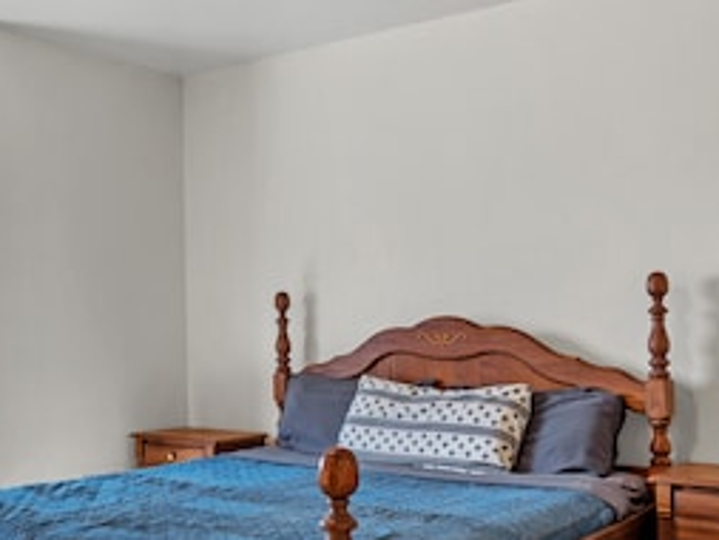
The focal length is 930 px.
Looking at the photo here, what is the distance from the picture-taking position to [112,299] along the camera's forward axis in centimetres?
484

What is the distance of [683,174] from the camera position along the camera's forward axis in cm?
394

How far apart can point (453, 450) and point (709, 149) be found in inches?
61.6

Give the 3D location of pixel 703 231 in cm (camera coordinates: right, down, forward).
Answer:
(135, -14, 388)

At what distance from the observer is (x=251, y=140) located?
201 inches

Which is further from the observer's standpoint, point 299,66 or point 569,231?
point 299,66

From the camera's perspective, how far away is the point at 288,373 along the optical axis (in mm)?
4747

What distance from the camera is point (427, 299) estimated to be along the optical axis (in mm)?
4485

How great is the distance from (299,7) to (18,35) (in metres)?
1.41

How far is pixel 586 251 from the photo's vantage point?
412cm

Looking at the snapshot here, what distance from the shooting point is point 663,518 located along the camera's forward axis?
3463 mm

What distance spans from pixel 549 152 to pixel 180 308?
7.40 ft

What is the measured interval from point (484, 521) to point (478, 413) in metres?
1.07

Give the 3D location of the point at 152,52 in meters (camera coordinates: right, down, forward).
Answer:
(-1.10, -1.14, 4.89)

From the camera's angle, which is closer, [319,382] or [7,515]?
[7,515]

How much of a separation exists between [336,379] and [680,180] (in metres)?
1.76

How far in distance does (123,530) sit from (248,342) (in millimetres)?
2466

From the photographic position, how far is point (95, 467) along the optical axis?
184 inches

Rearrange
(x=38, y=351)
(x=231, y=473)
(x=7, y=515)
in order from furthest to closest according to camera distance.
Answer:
(x=38, y=351), (x=231, y=473), (x=7, y=515)

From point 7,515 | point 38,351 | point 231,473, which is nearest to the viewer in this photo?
point 7,515

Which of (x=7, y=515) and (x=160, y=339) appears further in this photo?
(x=160, y=339)

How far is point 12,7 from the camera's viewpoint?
412 cm

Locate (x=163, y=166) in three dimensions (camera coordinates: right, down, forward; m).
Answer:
(-1.12, -0.58, 5.23)
